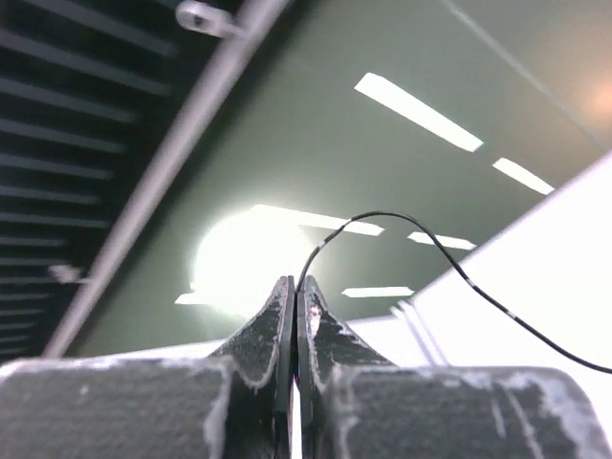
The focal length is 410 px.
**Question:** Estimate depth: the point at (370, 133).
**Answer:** The estimated depth of the point at (370, 133) from the camera is 138 cm.

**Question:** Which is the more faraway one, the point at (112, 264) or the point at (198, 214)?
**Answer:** Depth comparison of the point at (112, 264) and the point at (198, 214): the farther is the point at (112, 264).

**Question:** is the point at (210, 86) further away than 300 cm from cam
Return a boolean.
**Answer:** false

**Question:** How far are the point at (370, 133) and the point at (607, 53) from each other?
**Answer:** From the point at (370, 133) to the point at (607, 53) it is 65 cm.

